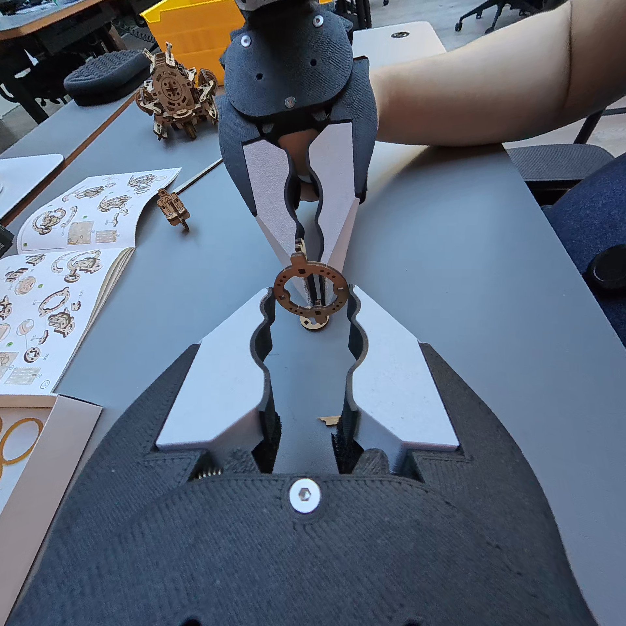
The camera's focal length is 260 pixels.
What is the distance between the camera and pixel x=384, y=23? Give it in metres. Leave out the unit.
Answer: 3.05
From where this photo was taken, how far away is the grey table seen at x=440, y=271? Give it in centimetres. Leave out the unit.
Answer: 20
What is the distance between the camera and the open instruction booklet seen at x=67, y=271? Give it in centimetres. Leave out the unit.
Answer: 24
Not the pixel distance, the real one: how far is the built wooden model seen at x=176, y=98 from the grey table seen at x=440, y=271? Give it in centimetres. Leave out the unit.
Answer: 41
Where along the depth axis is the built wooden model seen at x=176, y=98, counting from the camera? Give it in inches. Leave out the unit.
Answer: 14
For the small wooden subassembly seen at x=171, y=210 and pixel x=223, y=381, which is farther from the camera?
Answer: small wooden subassembly seen at x=171, y=210
